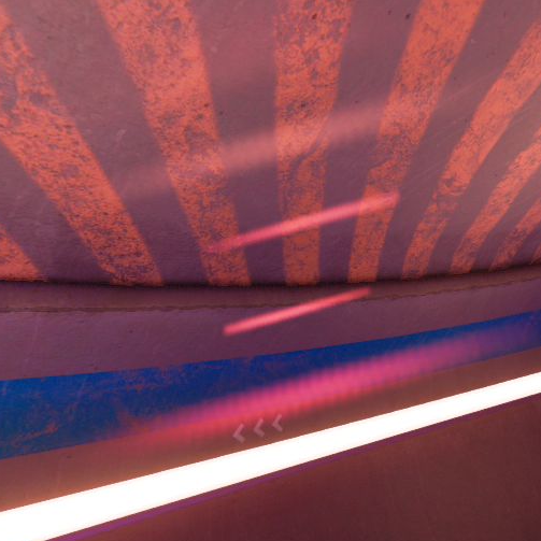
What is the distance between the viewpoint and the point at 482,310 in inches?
420

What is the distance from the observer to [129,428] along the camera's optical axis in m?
7.62

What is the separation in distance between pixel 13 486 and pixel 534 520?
13444 mm

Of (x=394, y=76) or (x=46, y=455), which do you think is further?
(x=46, y=455)

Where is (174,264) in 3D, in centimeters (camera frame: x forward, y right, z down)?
(673, -179, -12)

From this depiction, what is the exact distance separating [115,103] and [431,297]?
8773 mm

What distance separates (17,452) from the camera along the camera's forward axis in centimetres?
671

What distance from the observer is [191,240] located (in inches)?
254

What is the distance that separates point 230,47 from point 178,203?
2509 mm

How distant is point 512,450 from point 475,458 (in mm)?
1517

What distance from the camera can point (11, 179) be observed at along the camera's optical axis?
4.73m

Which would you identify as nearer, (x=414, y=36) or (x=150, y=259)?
(x=414, y=36)

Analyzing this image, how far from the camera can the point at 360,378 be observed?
1006cm

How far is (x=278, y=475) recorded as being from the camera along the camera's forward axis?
883 cm

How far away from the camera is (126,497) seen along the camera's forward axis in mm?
7805

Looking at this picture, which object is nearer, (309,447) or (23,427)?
(23,427)

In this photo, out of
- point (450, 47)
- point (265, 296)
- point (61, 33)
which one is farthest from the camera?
point (265, 296)

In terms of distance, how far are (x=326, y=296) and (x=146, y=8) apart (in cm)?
637

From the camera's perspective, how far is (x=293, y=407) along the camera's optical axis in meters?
9.26

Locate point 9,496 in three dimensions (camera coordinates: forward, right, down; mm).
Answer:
(6561, -4643, 4053)

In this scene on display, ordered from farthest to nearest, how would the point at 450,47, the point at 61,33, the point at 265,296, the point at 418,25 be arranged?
the point at 265,296 → the point at 450,47 → the point at 418,25 → the point at 61,33

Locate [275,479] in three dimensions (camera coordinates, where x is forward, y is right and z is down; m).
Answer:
(8.71, 0.17, 5.30)

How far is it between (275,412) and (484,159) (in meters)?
7.64
